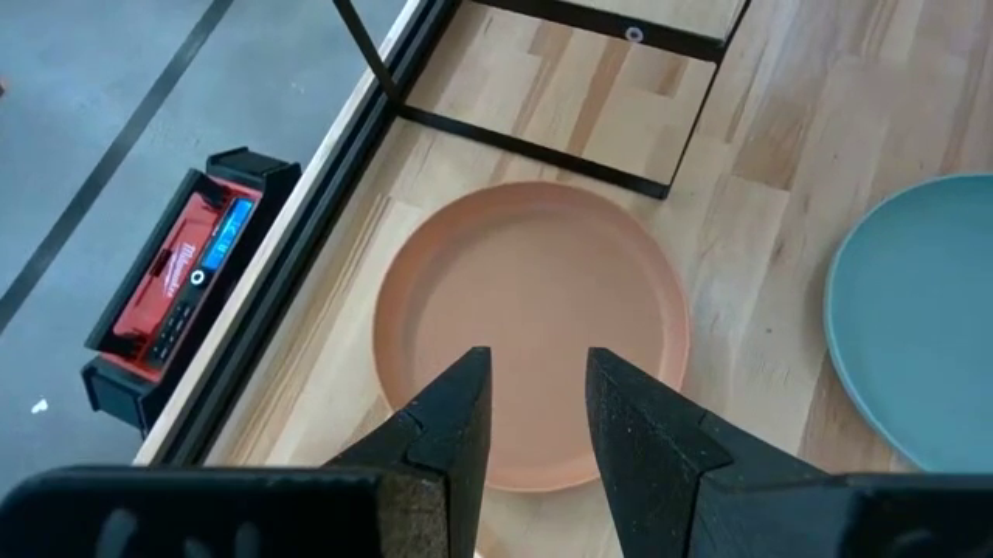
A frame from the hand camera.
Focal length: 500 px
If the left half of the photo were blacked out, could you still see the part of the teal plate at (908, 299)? yes
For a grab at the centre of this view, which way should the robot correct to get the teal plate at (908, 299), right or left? right
